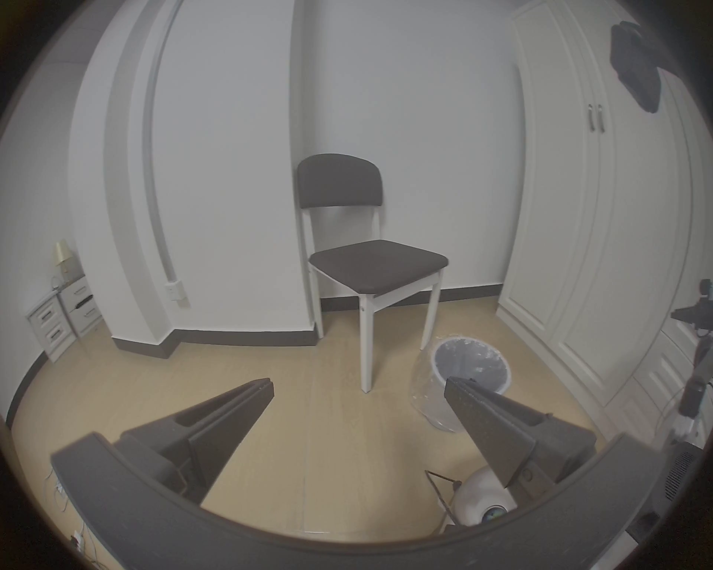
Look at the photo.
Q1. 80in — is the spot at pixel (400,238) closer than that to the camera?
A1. yes

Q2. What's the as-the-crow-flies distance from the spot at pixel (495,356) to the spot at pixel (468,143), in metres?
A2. 1.016m

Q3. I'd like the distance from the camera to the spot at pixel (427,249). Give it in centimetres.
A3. 102.7cm

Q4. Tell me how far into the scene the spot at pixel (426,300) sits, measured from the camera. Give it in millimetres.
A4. 1171mm

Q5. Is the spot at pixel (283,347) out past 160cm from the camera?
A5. no

